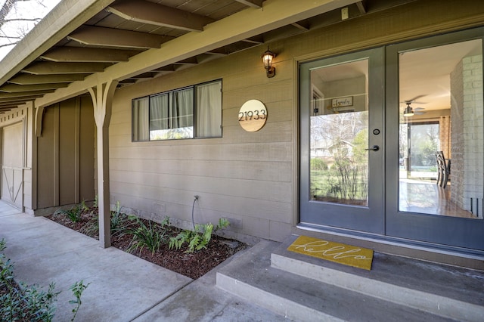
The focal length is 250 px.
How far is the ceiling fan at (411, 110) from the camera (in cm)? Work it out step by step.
Opposite edges: (403, 112), (423, 112)
True size ≈ 21.6 cm
Size in pixels = 423 - 403 = 20 px
Distance = focal length * true size / size in pixels = 250 * 21.6 / 20 = 270.0 cm
